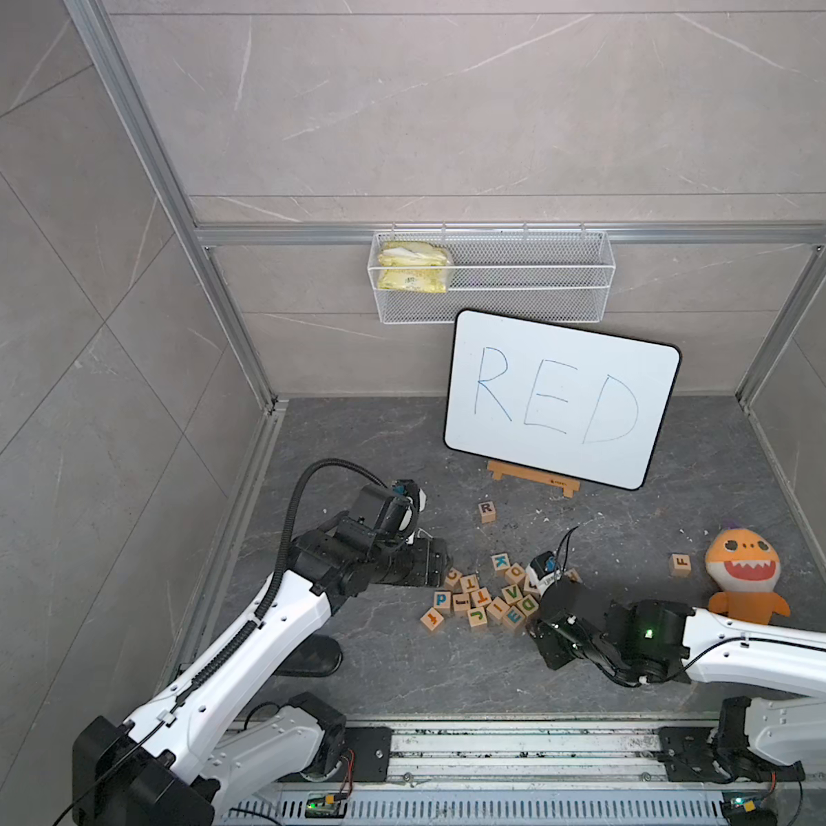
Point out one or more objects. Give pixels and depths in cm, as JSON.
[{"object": "yellow packet in basket", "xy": [414, 268], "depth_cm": 88.8}, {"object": "white dry-erase board", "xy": [527, 393], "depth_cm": 98.1}, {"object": "white wire mesh basket", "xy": [424, 275], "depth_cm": 88.8}]
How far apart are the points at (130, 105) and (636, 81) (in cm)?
77.3
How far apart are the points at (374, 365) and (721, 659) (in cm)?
92.8
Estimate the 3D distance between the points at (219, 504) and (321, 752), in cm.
62.8
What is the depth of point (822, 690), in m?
0.462
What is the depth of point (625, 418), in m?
0.948
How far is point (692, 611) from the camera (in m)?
0.550
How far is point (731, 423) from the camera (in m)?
1.189
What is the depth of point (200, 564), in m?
1.005
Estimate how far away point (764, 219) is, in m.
0.931
